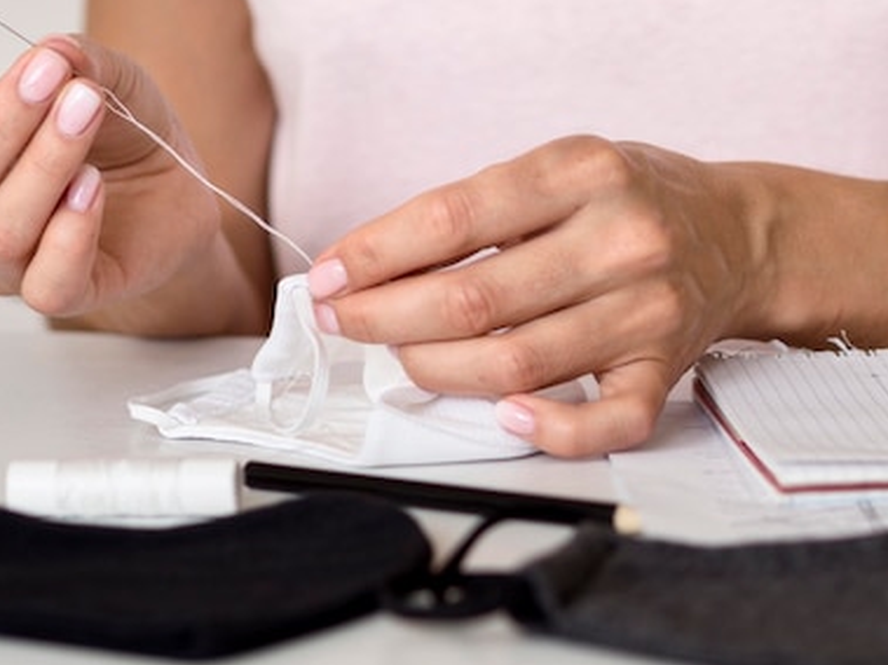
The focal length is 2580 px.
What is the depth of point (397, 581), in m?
0.736
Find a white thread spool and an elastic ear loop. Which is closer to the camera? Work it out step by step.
White thread spool: at (125, 488), depth ≈ 79.8 cm
Elastic ear loop: at (315, 375), depth ≈ 90.9 cm
Compare the depths: 79.8 < 90.9
Closer to the camera: white thread spool
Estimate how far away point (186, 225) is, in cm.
107.3
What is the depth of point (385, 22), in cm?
129.4
